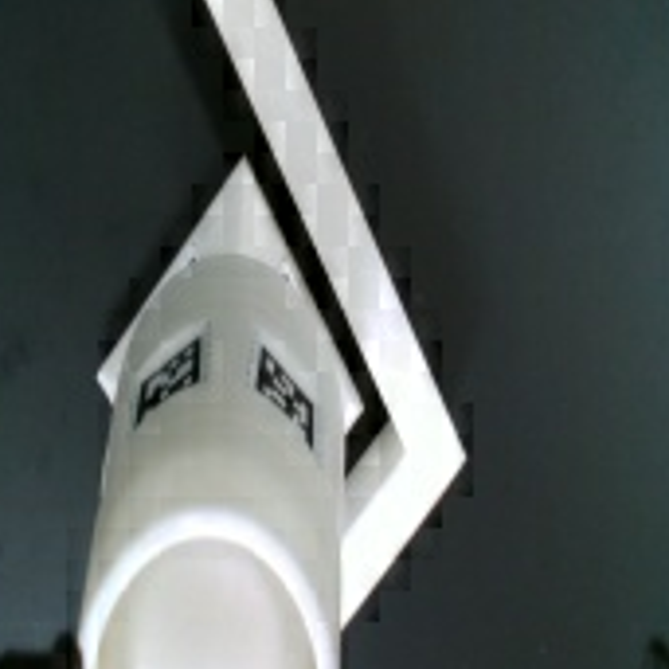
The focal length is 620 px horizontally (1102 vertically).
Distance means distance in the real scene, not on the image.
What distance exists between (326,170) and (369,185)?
0.038m

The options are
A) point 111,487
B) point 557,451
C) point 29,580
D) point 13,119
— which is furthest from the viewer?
point 557,451

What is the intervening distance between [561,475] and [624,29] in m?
0.122

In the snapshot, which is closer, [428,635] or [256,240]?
[256,240]

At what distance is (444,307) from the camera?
295 millimetres

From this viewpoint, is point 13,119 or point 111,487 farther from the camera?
point 13,119

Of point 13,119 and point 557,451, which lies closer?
point 13,119

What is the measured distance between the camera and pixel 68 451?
0.927ft

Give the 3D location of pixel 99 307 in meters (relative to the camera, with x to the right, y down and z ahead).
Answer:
(-0.105, -0.007, 0.276)

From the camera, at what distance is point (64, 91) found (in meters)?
0.262

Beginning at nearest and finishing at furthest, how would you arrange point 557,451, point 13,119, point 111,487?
point 111,487 → point 13,119 → point 557,451

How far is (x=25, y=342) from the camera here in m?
0.274

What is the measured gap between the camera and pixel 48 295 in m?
0.272

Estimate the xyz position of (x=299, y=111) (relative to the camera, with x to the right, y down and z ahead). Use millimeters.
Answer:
(-14, -50, 246)

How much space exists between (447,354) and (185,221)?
0.419ft

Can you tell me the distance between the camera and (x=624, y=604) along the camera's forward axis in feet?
1.076

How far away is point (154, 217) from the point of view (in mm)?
273

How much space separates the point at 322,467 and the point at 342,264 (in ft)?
0.287

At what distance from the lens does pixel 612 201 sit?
0.980 ft

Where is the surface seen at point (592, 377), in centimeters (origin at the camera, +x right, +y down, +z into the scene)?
(12.8, 1.2, 30.9)

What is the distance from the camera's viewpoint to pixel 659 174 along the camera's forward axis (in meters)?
0.300

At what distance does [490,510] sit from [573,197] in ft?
0.308

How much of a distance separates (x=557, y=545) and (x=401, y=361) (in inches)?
4.51
